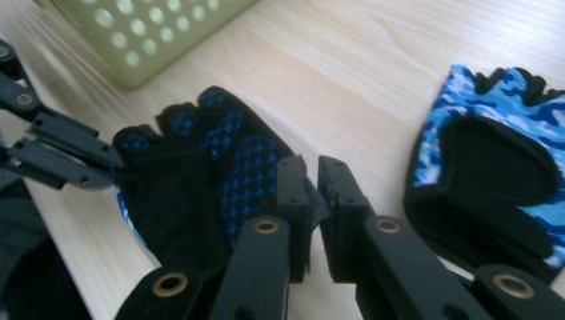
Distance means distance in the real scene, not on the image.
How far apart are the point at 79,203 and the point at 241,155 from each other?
11.9 centimetres

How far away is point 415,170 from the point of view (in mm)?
132

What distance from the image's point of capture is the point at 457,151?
140 mm

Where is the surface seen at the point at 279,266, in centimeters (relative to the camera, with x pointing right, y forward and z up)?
(-0.1, 5.6, -2.1)

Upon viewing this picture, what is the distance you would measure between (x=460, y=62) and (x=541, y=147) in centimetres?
7.9

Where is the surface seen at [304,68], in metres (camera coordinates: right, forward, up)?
(0.016, 0.207, 0.065)

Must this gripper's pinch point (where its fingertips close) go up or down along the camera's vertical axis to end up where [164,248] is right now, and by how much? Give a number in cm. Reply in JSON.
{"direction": "down", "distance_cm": 2.8}

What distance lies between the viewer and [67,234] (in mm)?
166

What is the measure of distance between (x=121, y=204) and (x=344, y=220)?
122 mm

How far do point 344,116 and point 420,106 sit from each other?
0.047 metres

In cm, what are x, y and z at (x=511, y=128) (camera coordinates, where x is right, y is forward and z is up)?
(11.4, 14.3, 1.6)

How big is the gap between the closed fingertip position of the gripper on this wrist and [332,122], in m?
0.078

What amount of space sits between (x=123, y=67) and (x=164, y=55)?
0.031 meters

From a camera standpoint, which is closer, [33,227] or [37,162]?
[37,162]

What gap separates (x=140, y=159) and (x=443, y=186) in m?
0.143

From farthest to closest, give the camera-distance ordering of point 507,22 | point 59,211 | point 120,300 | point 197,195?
point 507,22 → point 59,211 → point 120,300 → point 197,195

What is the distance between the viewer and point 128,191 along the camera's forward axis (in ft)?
0.446

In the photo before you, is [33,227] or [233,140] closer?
[233,140]

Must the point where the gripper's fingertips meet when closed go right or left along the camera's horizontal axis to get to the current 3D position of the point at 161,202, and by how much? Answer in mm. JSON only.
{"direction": "left", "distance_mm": 59}

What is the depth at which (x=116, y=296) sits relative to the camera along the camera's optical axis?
14.4cm

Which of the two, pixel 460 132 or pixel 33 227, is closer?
pixel 460 132

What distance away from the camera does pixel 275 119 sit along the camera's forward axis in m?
0.187

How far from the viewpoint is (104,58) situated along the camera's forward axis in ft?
0.620

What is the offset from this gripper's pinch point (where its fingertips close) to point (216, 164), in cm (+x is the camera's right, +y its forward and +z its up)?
(-3.8, 1.9, 0.4)

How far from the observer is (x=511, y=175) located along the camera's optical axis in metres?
0.138

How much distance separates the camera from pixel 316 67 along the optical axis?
0.676ft

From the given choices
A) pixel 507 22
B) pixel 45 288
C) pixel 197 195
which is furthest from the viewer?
pixel 45 288
